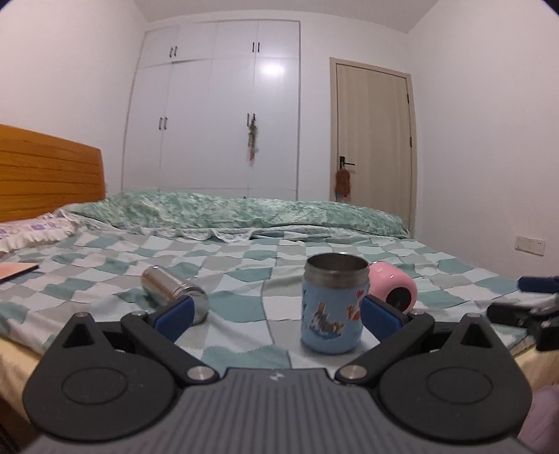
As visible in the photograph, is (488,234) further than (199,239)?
Yes

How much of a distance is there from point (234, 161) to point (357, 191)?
118.2 centimetres

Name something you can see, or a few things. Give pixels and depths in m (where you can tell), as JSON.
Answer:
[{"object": "steel cup", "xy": [172, 291]}, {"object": "blue cartoon cup", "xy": [332, 307], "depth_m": 0.281}]

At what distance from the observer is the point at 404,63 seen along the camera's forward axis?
2.228 meters

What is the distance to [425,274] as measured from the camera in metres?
0.611

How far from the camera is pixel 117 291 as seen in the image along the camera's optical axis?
1.431 feet

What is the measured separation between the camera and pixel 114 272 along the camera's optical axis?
1.837ft

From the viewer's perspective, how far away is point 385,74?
2242 mm

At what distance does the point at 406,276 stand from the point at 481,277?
1.133 feet

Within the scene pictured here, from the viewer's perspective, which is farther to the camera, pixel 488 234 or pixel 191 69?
pixel 191 69

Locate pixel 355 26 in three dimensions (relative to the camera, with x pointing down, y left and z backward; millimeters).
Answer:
(-2316, -861, -2155)

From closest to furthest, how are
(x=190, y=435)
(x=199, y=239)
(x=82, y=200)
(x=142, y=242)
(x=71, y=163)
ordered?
(x=190, y=435) → (x=142, y=242) → (x=199, y=239) → (x=71, y=163) → (x=82, y=200)

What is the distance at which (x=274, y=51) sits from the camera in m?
2.173

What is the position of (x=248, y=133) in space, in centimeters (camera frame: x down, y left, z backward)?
(-90.4, 27.7, -227.5)

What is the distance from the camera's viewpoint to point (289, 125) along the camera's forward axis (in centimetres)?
228.2

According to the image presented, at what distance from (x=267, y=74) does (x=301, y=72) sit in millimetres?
333

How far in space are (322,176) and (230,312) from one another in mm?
2103

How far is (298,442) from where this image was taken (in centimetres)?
3.9
